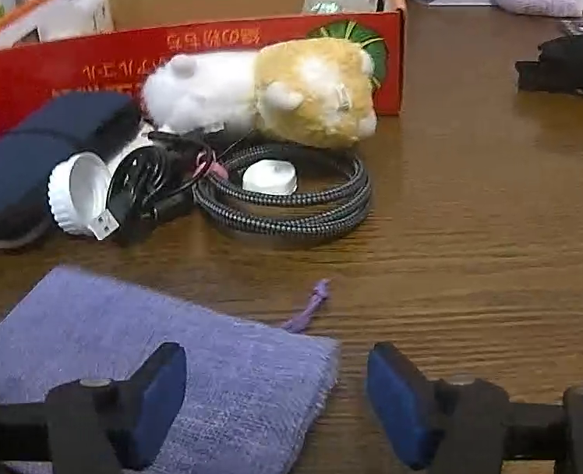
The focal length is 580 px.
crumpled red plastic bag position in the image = not in view
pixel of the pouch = (228,382)
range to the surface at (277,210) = 0.284m
